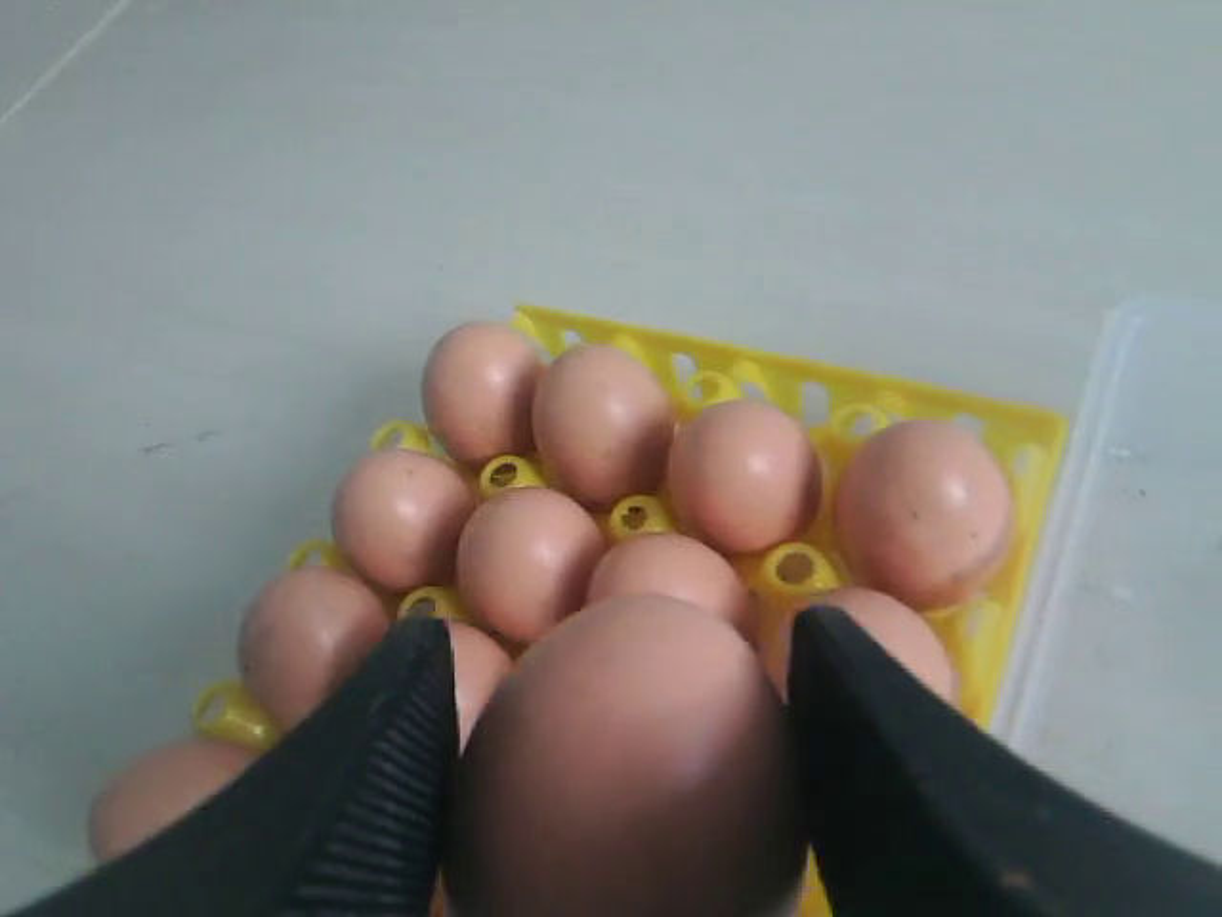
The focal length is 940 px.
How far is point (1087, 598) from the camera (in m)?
0.252
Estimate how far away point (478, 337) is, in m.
0.284
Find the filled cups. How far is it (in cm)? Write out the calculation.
Position in the image: (602, 423)
Edges: (572, 348), (631, 493)
Size in pixels = sqrt((631 - 572)^2 + (493 - 348)^2) = 157 px
True size ≈ 4.4 cm
Depth = focal length * true size / size in pixels = 940 * 4.4 / 157 = 26.3 cm
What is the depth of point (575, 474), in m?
0.263
